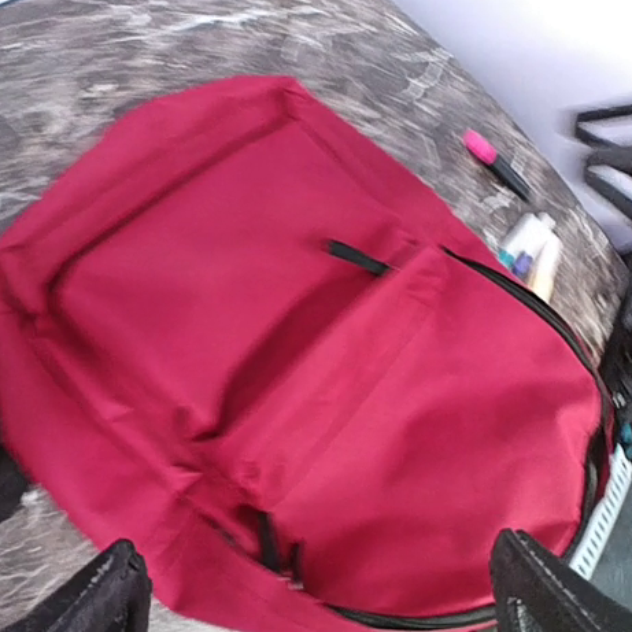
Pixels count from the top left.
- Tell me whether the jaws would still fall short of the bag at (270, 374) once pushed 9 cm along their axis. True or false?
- true
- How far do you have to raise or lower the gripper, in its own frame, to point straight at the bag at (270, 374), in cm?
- 5.4 cm down
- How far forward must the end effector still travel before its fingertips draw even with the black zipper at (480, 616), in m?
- 0.049 m
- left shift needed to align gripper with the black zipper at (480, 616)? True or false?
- false
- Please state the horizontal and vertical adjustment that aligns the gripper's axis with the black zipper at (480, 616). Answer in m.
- 0.079 m to the right and 0.122 m down
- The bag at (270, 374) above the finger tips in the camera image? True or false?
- true
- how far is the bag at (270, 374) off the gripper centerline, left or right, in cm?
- 2.7 cm to the left
